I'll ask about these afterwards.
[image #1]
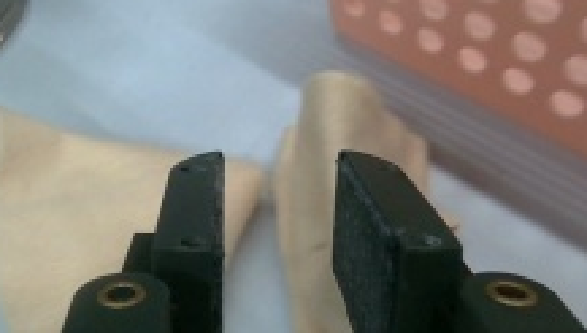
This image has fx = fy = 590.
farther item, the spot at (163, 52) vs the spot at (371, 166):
The spot at (163, 52).
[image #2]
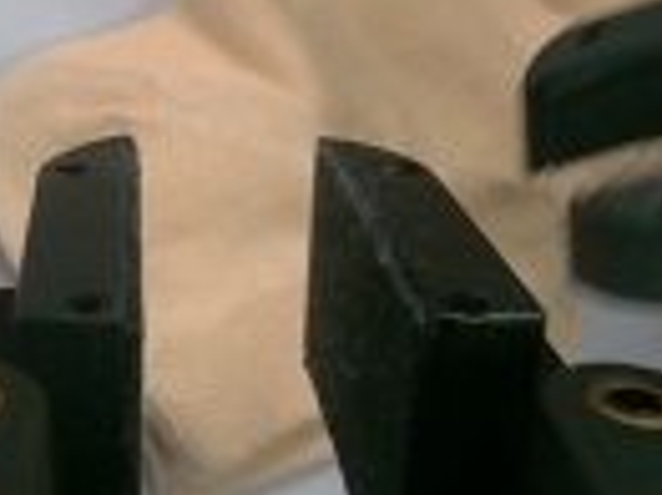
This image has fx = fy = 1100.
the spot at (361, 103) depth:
20.6 centimeters.
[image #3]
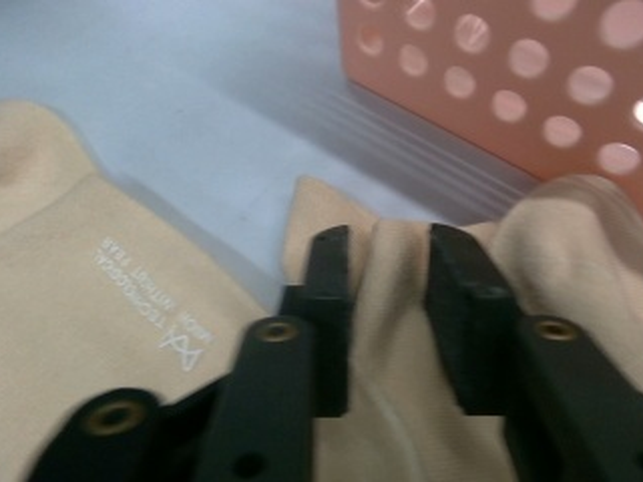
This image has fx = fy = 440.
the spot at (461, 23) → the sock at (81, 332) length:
12.2 centimeters.
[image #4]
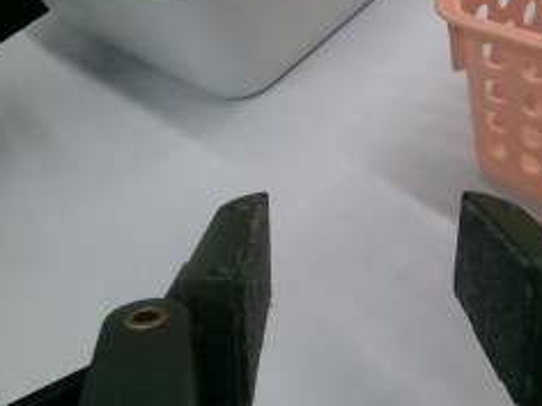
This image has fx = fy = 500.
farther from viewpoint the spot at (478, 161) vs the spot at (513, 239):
The spot at (478, 161).
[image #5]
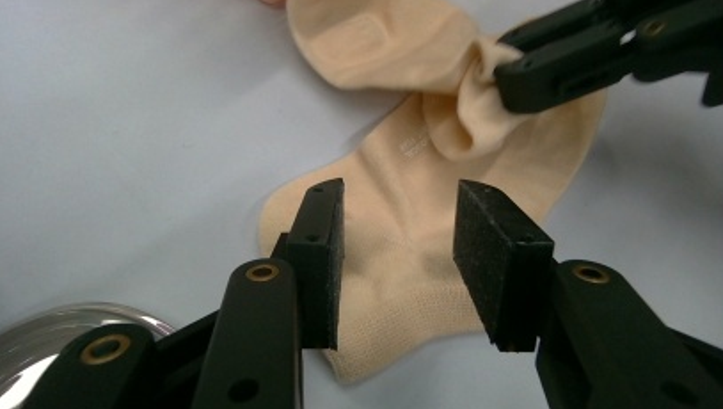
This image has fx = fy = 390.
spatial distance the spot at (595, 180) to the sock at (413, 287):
11.7 centimeters.
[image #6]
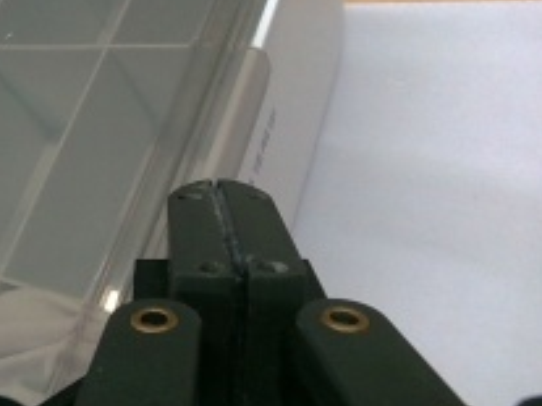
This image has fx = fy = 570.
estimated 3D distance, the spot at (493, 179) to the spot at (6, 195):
14.6 centimeters.
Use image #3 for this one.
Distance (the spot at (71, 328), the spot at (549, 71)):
13.4 centimeters.
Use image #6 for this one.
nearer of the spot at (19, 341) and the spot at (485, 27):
The spot at (19, 341).
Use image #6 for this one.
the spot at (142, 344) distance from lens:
6.6 centimeters.
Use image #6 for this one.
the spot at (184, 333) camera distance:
6.8 centimeters.
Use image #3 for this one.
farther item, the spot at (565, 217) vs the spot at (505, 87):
The spot at (505, 87).
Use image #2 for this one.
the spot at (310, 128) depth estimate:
19.8 centimeters.
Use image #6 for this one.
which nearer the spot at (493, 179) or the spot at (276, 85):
The spot at (276, 85).
